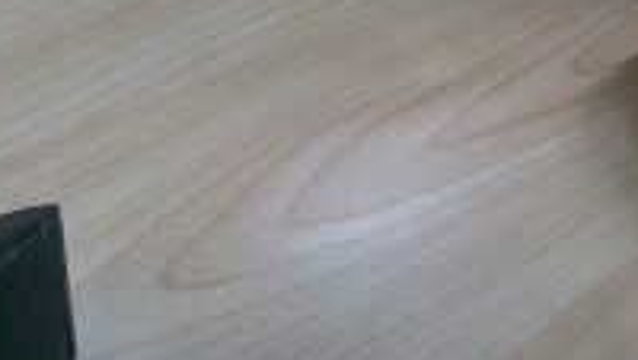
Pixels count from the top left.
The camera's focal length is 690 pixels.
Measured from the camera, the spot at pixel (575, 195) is 15.3 centimeters away.
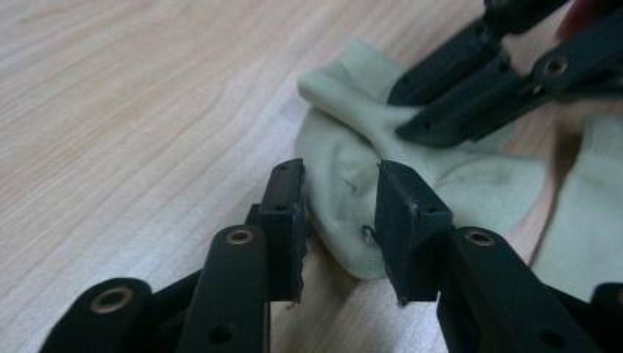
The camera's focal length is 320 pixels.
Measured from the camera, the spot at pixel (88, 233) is 10.9 centimeters away.
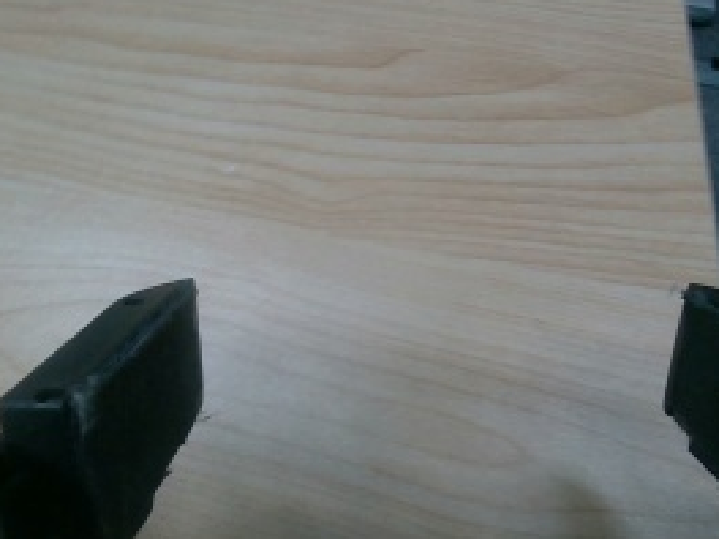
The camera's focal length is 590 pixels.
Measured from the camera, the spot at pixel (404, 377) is 12.9 centimeters away.
